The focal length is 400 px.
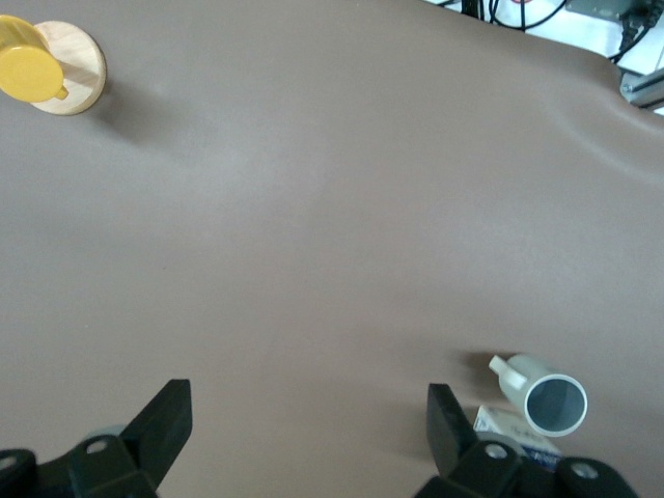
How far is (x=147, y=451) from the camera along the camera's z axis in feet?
0.388

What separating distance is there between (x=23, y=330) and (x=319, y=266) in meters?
0.474

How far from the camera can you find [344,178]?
601 millimetres

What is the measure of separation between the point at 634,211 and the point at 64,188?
86.3cm

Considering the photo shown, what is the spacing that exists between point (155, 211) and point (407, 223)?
38.2 centimetres

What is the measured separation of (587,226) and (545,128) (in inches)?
6.39

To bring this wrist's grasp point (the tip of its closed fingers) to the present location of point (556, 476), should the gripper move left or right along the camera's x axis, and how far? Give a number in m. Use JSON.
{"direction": "right", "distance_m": 0.065}

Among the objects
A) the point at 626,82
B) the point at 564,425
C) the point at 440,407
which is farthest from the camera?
the point at 626,82

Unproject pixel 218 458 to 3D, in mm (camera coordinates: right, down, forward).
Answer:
(-186, 326, 637)

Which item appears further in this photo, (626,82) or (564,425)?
(626,82)

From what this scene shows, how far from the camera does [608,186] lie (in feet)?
1.966

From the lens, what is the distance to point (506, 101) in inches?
23.22

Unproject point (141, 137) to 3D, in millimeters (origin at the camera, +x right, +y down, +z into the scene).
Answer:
(-290, -174, 598)

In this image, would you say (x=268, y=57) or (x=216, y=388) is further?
(x=216, y=388)

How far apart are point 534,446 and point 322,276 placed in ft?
1.218

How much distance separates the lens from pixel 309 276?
2.011 feet

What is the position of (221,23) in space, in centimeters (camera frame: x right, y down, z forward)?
(-16.6, -33.7, 58.3)

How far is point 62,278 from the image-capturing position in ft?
2.022

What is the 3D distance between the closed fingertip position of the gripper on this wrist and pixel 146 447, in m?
0.065

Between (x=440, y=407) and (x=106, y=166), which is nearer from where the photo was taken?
(x=440, y=407)

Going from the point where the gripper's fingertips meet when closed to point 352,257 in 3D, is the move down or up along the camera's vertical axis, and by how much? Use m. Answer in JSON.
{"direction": "up", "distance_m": 0.056}

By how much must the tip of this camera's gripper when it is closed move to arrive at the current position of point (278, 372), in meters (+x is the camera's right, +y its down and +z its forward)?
(-0.078, 0.124, 0.461)

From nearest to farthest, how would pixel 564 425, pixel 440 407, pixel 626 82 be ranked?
1. pixel 440 407
2. pixel 564 425
3. pixel 626 82

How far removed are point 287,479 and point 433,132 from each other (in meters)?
0.587

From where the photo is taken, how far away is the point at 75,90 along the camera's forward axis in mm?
582

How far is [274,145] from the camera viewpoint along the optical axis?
598 millimetres

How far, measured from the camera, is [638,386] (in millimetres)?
624
